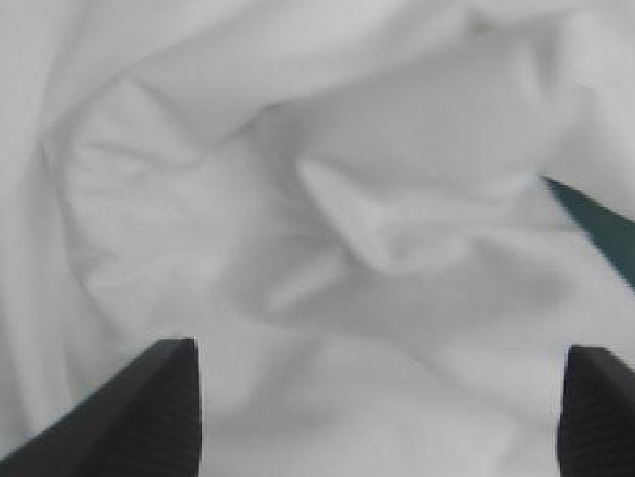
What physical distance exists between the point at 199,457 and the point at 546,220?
11.5cm

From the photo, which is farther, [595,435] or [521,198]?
[521,198]

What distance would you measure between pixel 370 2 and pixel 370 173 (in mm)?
44

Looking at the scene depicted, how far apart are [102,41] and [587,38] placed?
0.12 meters

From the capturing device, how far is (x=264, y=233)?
0.691 ft

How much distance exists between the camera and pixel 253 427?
0.21 metres

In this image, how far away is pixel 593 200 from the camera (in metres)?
0.20

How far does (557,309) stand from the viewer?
0.20 metres

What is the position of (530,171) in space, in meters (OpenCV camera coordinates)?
(0.055, -0.017, 0.195)

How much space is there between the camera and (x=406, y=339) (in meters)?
0.21

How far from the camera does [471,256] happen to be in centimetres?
20.6

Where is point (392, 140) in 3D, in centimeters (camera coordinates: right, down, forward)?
(1.9, -2.4, 19.0)

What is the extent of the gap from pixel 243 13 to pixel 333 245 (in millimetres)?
64

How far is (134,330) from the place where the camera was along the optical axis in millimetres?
201

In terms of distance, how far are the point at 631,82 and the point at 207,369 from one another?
5.12 inches

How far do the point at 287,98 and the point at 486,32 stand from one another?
2.11 inches

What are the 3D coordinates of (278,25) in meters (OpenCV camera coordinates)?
(-0.010, -0.053, 0.193)

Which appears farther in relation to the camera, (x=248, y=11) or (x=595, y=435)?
(x=248, y=11)

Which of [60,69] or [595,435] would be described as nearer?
[595,435]

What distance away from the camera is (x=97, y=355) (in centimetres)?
20.5

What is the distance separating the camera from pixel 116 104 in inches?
7.43
